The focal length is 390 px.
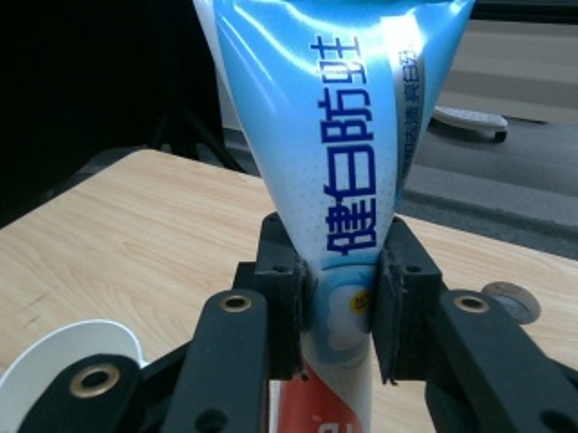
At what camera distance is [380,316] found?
0.085 metres

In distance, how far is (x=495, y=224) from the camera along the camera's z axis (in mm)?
1351

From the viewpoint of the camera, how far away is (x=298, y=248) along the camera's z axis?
0.277ft

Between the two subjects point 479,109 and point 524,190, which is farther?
point 524,190

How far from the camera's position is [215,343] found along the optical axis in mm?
61

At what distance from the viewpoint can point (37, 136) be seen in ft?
4.584

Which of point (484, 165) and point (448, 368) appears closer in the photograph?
point (448, 368)

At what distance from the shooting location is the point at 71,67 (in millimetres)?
1399

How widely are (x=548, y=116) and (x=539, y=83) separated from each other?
112mm

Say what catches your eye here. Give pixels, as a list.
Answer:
- small round disc [510, 300]

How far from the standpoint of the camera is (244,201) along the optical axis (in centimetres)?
50.1

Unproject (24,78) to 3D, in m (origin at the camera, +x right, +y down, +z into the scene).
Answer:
(-0.865, -0.452, 1.286)

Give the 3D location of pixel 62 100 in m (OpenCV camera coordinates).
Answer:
(-0.820, -0.422, 1.424)

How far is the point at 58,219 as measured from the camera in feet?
1.611

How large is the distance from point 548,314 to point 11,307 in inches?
19.50

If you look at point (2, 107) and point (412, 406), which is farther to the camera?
point (2, 107)

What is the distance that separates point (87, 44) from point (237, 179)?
4.023ft

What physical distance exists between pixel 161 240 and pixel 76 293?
100 mm
